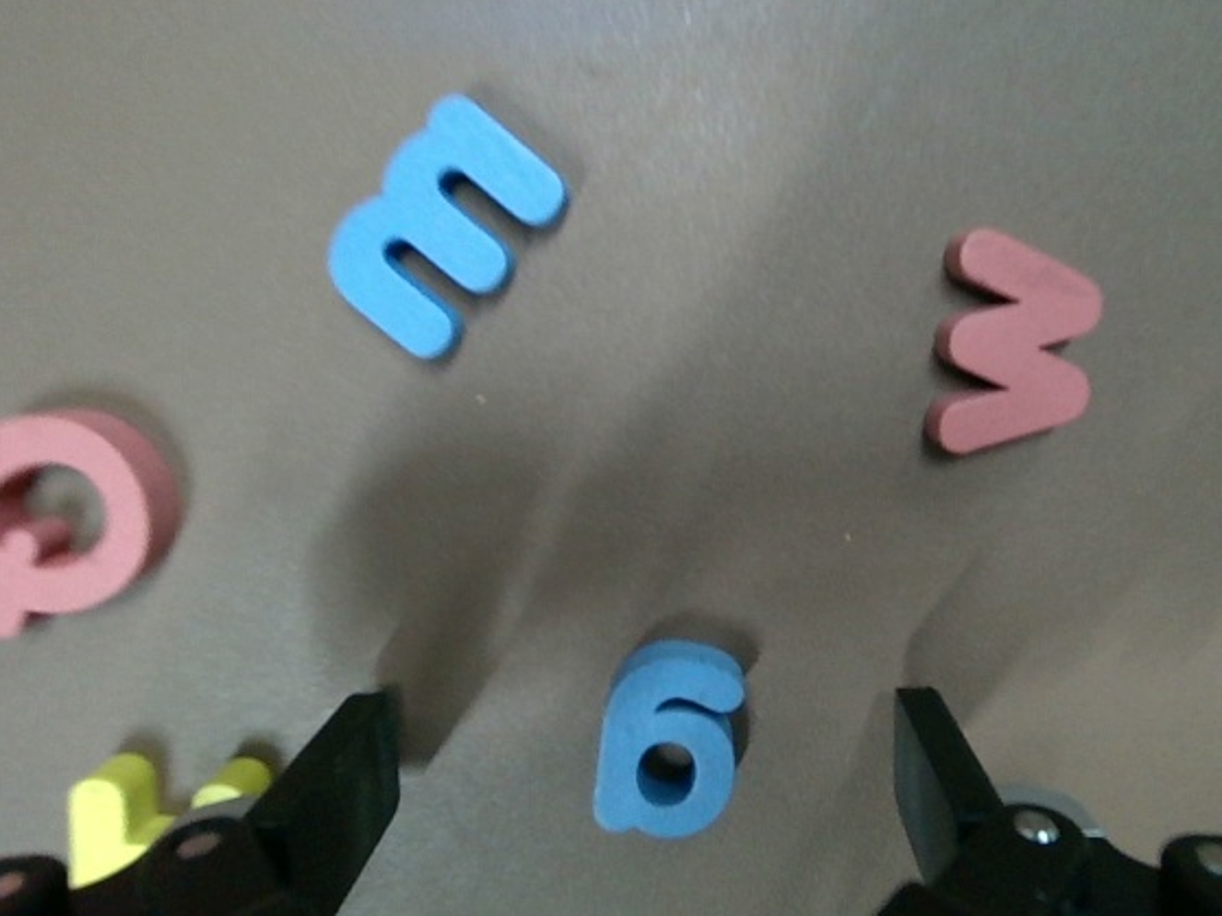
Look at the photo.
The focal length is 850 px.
Q1. I'm curious how wide the blue b-like letter at (672,737) is.
A1. Around 0.023 m

Q2. How far into the scene is the blue b-like letter at (672,737), counting from the camera?
A2. Around 0.146 m

Q3. Next: overall length of the blue b-like letter at (672,737).
A3. Around 0.035 m

